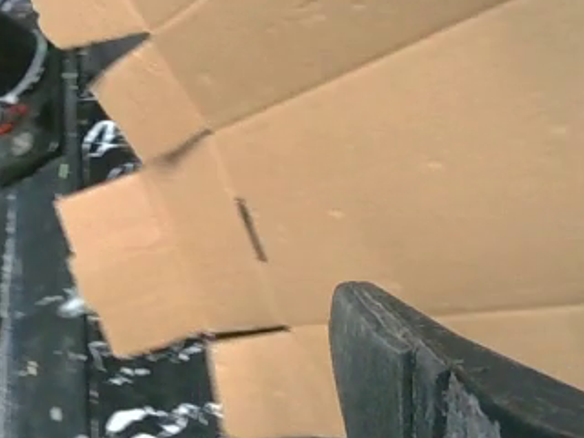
Checking: how far is the point at (66,35) from my camera right now in centimeters? Round it. 31 cm
Given 40 cm, is the point at (367,31) nearer the camera than that? Reply YES or NO. YES
Is the point at (117,371) less than 60 cm out from the lens? Reply YES or NO. YES
Find the depth of the point at (353,188). Measure in centimeters. Round it. 27 cm
Give me the direct distance from the point at (353,188) to the point at (66,35). Measure in centimeters. Round it. 15 cm
